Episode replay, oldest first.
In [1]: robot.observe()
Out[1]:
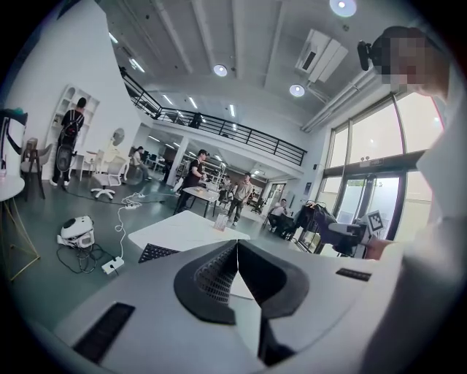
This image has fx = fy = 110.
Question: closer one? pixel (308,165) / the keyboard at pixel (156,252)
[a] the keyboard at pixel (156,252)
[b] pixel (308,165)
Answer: [a]

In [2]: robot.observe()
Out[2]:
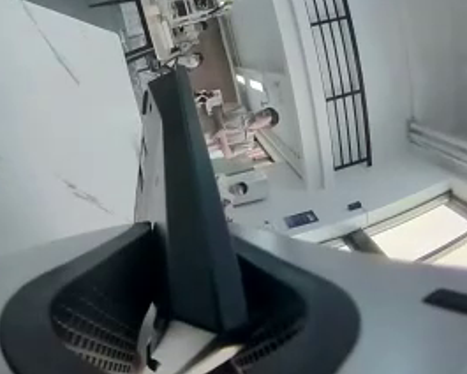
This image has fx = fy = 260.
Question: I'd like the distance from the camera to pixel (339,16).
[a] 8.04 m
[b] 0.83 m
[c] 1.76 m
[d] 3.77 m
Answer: [d]

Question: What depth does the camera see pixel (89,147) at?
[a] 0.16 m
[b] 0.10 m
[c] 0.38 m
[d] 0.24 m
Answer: [c]

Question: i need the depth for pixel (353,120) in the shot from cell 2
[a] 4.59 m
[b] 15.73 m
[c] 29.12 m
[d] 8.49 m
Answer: [a]

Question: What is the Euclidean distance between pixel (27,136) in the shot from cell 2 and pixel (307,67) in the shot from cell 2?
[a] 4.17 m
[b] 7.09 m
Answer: [a]

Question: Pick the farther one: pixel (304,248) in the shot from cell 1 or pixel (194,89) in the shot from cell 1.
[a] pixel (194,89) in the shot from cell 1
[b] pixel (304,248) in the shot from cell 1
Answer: [a]

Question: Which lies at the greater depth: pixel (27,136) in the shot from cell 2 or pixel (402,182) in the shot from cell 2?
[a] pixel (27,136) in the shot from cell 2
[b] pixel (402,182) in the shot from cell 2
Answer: [b]

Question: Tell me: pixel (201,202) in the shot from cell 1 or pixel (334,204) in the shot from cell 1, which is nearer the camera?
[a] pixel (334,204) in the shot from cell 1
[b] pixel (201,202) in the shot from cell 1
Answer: [a]

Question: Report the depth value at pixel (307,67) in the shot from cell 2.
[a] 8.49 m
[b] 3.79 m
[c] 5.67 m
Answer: [b]

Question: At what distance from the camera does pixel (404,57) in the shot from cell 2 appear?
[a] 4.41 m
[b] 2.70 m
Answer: [a]

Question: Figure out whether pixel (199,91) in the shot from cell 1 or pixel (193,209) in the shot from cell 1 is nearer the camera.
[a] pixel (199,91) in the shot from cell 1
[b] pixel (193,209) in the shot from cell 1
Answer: [b]

